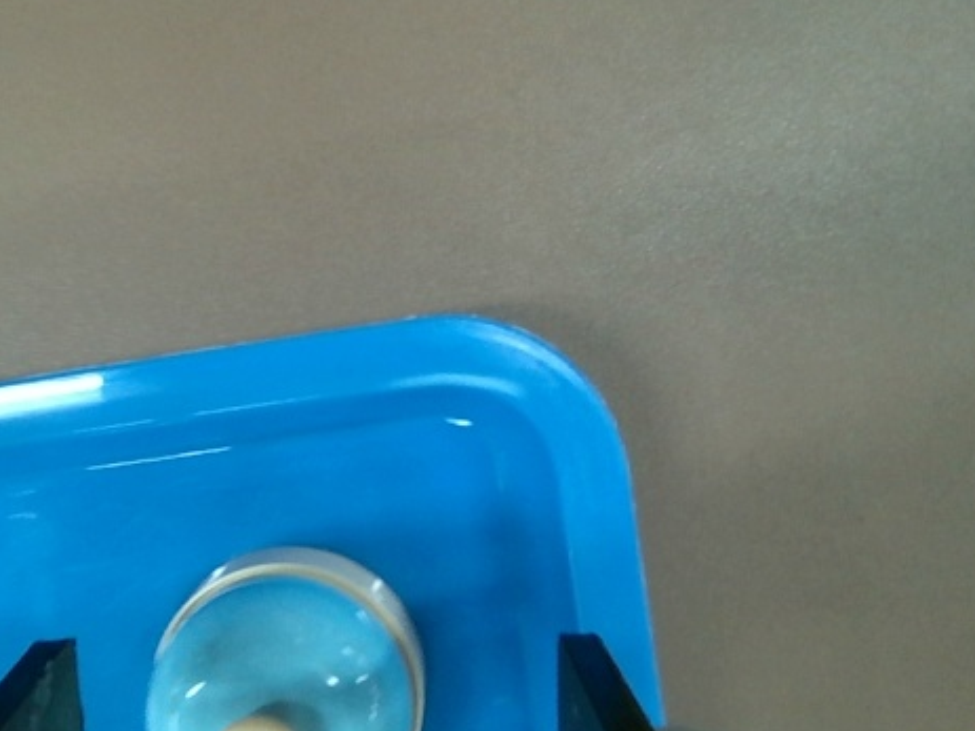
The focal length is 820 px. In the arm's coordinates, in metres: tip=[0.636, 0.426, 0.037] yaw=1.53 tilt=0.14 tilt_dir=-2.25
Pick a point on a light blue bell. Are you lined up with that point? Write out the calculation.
Light blue bell: pixel (287, 727)
Where the gripper would land: (322, 641)
Error right in the image ≈ -0.004 m
Error up in the image ≈ -0.013 m
Image right, in the arm's axes = (cos(yaw), sin(yaw)) = (cos(1.53), sin(1.53)) = (0.041, 0.999)
Image up, in the arm's axes = (-sin(yaw), cos(yaw)) = (-0.999, 0.041)
Move = error right · image right + error up · image up = -0.004 · (0.041, 0.999) + (-0.013) · (-0.999, 0.041) = (0.013, -0.005) m
New position = tip + move = (0.636, 0.426) + (0.013, -0.005) = (0.649, 0.421) m
Length of the move = √(0.013² + (-0.005)²) = 0.014 m
Lined up (within 0.02 m)? 0.014 < 0.02, so yes
